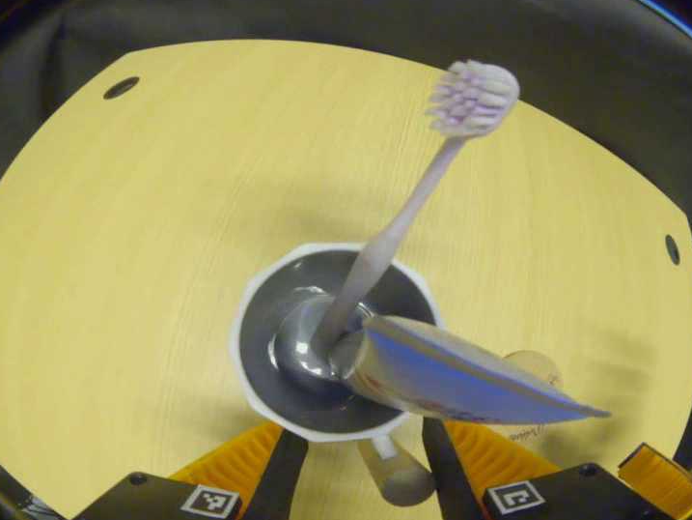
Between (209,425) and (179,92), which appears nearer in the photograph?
(209,425)

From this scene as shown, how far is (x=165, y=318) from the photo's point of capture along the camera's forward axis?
0.225 metres

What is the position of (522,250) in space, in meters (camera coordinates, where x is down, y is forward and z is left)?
(-0.013, 0.272, -0.178)

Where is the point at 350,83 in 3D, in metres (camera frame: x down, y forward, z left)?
(-0.244, 0.315, -0.002)

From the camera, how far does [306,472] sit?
0.194 meters

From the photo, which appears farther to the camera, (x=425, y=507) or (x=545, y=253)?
(x=545, y=253)

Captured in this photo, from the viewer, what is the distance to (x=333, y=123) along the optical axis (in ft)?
0.971

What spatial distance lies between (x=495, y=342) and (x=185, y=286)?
27.9 cm

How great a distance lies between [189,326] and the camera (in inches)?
8.92

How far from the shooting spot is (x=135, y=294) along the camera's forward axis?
22.7cm

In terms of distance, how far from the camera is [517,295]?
0.258 m

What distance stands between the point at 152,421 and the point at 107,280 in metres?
0.153

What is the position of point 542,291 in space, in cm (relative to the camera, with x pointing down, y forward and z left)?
(3.3, 26.2, -19.8)

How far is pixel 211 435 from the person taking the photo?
0.660 ft

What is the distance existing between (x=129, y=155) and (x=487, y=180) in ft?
1.321

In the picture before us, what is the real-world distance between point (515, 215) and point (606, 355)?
22.5 cm

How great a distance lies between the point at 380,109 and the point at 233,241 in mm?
227

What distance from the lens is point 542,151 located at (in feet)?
1.035

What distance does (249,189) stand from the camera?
0.872 feet

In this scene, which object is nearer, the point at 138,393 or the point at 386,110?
the point at 138,393

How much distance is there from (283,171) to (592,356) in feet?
1.309
